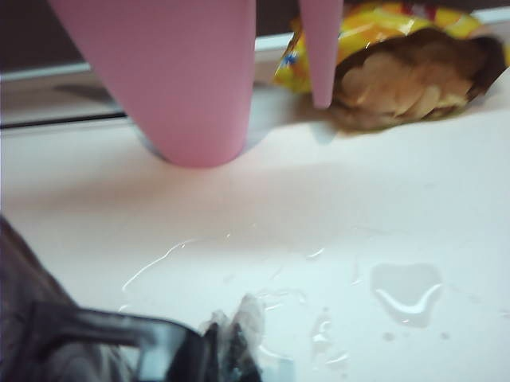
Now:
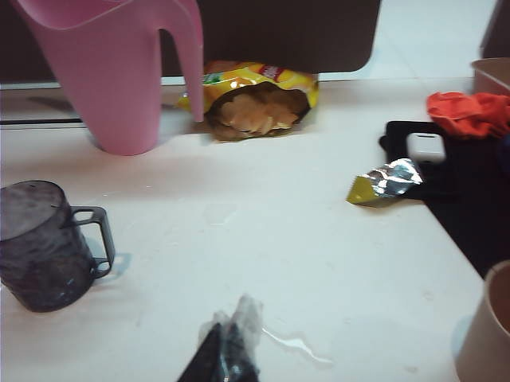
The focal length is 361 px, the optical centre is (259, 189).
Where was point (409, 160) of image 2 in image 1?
out of view
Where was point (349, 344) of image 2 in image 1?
out of view
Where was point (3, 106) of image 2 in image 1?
[19, 100]
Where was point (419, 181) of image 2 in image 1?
out of view
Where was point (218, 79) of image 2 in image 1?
[342, 29]
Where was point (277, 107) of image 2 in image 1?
[437, 69]
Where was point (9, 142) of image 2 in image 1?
[27, 156]
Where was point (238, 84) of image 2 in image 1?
[380, 35]
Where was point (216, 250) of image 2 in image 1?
out of view
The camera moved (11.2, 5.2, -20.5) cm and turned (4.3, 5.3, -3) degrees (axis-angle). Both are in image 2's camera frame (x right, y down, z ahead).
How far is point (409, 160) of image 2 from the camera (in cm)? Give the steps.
Same point in image 1: out of view, so can't triangulate
Estimated depth ≈ 44.8 cm
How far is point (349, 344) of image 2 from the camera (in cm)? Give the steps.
Same point in image 1: out of view, so can't triangulate
Estimated depth ≈ 30.4 cm
